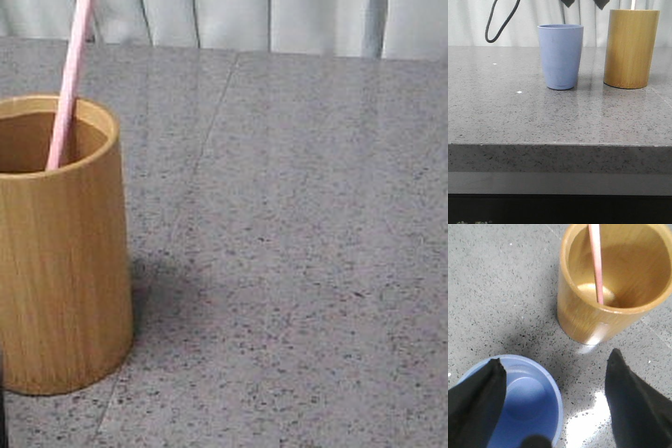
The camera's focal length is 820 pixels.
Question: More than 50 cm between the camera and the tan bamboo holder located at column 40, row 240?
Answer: no

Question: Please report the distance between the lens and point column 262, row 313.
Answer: Looking through the camera, point column 262, row 313 is about 47 cm away.

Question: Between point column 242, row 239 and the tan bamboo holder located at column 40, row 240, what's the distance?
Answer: Measured point to point, point column 242, row 239 and the tan bamboo holder located at column 40, row 240 are 19 cm apart.

